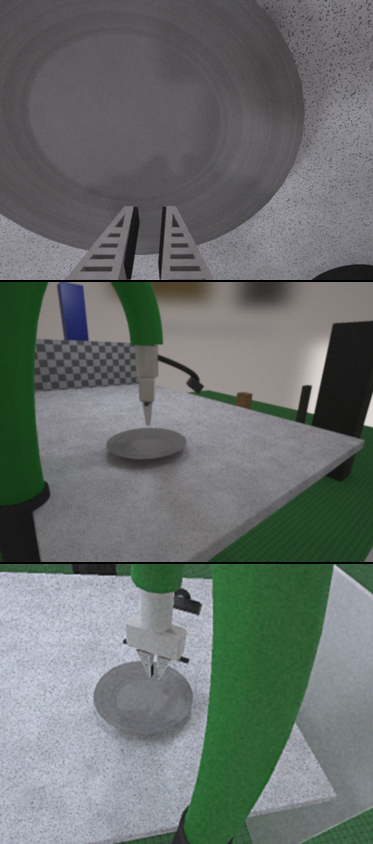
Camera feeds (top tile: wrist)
<question>Sideways, where's the plate compared to the fingertips?</question>
<answer>1.2 cm to the left</answer>
<question>Tool tip moves 5 cm along its heading. Still short of the plate afterwards?
(a) Yes (b) No</question>
<answer>a</answer>
